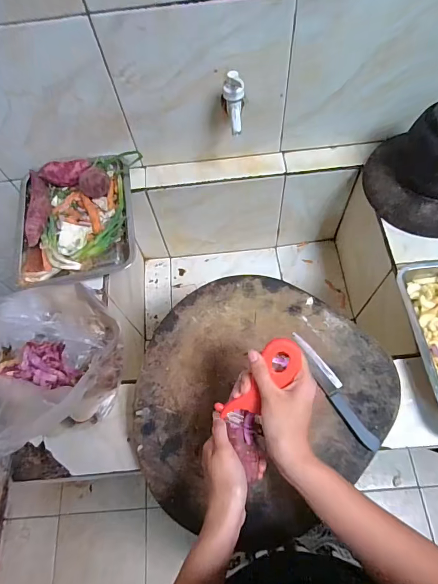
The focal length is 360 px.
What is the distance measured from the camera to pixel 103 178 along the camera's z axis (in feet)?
2.206

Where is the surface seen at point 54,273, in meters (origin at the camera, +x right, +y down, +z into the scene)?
(-0.302, -0.035, 0.662)

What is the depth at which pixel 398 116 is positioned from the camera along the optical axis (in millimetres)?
713

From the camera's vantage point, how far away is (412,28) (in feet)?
1.867

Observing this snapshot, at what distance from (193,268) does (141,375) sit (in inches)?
19.74

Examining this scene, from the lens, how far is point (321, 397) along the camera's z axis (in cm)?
50.9

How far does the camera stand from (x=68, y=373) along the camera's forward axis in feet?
1.735

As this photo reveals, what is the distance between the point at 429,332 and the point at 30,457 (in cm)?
65.0

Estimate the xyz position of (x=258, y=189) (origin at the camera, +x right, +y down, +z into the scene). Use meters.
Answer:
(0.085, -0.223, 0.779)

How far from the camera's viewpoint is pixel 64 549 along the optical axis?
1.156 metres

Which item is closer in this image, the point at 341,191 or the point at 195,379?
the point at 195,379

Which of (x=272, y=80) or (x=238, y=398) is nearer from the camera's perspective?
(x=238, y=398)

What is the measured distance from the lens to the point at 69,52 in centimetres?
55.7

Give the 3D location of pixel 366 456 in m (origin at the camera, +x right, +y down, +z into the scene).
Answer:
(0.194, 0.216, 0.473)

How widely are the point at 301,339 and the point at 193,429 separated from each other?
206 mm

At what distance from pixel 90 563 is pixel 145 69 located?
138.0cm

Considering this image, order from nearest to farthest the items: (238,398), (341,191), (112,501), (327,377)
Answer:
(238,398)
(327,377)
(341,191)
(112,501)

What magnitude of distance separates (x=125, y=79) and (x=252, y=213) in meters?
0.375

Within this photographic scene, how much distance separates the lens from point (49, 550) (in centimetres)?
115.5

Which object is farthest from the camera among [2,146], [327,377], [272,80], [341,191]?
[341,191]

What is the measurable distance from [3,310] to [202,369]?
303 millimetres

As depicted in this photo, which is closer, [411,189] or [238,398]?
[238,398]

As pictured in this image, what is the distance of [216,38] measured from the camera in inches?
21.93
